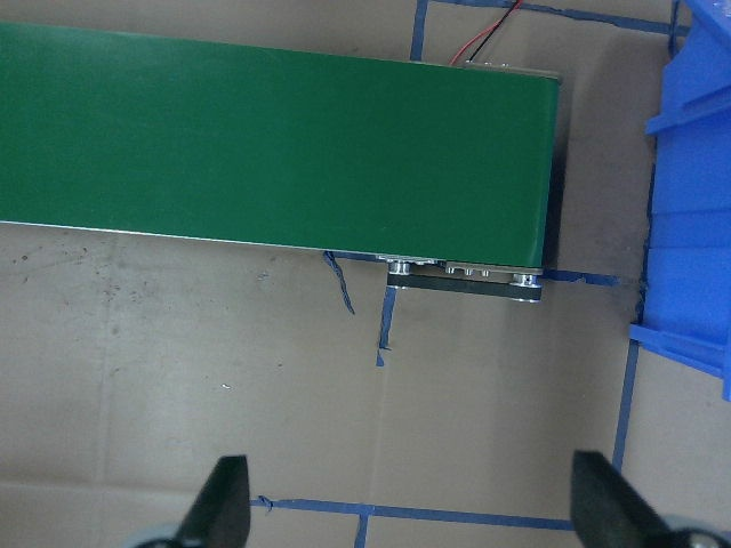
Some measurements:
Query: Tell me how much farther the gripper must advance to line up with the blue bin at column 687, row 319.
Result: Approximately 27.1 cm.
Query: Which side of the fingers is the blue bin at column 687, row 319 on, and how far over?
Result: Should be 24.6 cm right.
